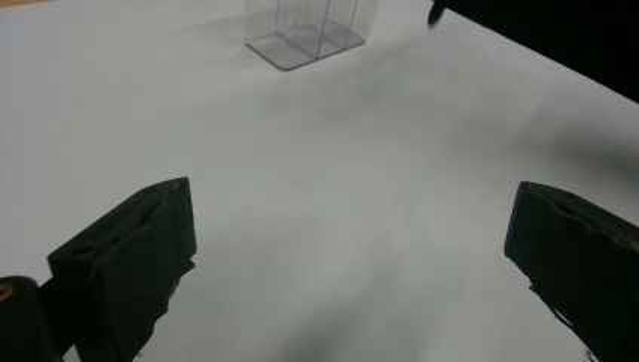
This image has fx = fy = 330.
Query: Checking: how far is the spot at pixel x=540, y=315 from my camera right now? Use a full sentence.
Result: The estimated depth of the spot at pixel x=540, y=315 from the camera is 18.4 centimeters.
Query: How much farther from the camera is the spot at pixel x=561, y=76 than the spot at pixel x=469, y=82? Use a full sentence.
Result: How much farther the spot at pixel x=561, y=76 is than the spot at pixel x=469, y=82 from the camera: 5.4 centimeters.
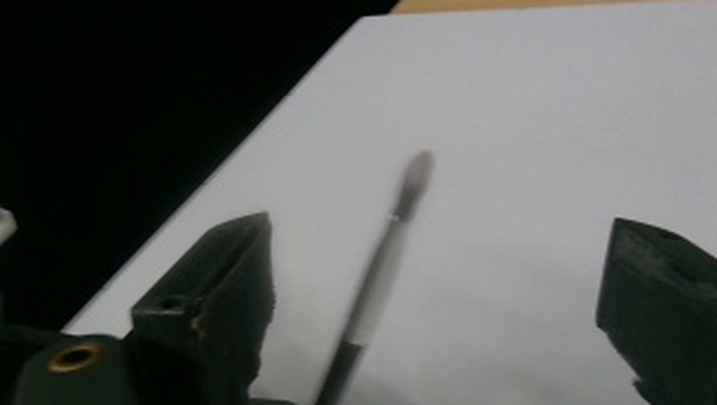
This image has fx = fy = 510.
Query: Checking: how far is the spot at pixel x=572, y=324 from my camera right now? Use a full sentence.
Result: The estimated depth of the spot at pixel x=572, y=324 from the camera is 22.3 centimeters.
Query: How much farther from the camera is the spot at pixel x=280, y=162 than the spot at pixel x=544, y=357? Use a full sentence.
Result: How much farther the spot at pixel x=280, y=162 is than the spot at pixel x=544, y=357 from the camera: 22.5 centimeters.
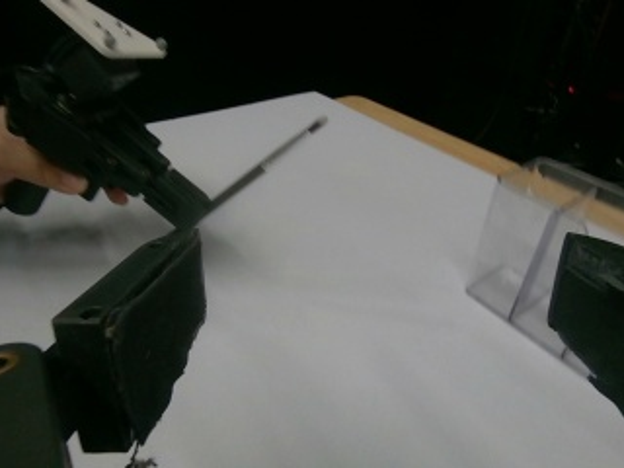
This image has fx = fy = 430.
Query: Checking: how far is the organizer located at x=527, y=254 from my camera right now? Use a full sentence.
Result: The estimated depth of the organizer located at x=527, y=254 from the camera is 27.4 centimeters.
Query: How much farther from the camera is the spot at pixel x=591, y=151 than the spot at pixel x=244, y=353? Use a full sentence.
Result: How much farther the spot at pixel x=591, y=151 is than the spot at pixel x=244, y=353 from the camera: 162.9 centimeters.
